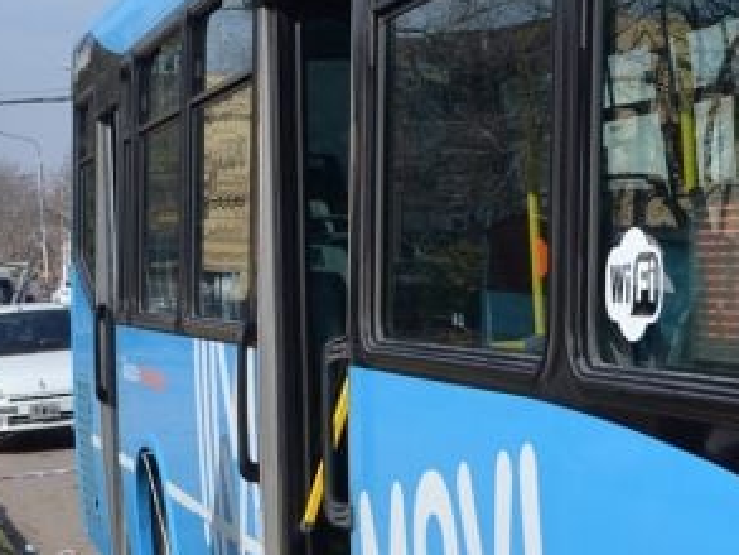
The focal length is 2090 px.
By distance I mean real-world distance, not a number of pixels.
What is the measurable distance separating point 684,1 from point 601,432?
0.75m

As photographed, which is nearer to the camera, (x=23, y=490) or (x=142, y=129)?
(x=142, y=129)

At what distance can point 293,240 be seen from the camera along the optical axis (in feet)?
20.3

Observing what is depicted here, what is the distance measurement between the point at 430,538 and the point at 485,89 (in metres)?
1.01

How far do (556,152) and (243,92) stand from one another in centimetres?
289

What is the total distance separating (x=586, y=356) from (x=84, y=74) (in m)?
7.46

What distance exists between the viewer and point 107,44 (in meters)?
9.92

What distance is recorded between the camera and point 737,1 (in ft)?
10.9

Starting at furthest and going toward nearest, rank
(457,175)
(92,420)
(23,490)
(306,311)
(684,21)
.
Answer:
(23,490)
(92,420)
(306,311)
(457,175)
(684,21)

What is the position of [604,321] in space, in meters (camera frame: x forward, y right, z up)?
(3.75, 0.42, -0.08)

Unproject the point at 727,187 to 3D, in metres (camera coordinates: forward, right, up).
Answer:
(3.32, 0.56, 0.14)

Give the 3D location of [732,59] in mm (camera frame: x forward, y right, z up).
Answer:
(3340, 574, 345)

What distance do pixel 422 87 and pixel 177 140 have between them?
10.8 ft

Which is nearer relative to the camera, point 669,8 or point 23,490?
point 669,8

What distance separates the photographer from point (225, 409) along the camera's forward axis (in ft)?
22.6

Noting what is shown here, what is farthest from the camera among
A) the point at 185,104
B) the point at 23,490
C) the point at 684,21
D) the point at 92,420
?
the point at 23,490

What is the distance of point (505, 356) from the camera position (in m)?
4.19

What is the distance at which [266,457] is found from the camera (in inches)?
243

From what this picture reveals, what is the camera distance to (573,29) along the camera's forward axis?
388 cm

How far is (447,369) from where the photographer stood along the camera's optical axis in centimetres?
453

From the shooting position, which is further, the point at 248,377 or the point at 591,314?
the point at 248,377

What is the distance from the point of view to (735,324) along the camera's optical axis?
3268mm

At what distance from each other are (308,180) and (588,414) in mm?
2669
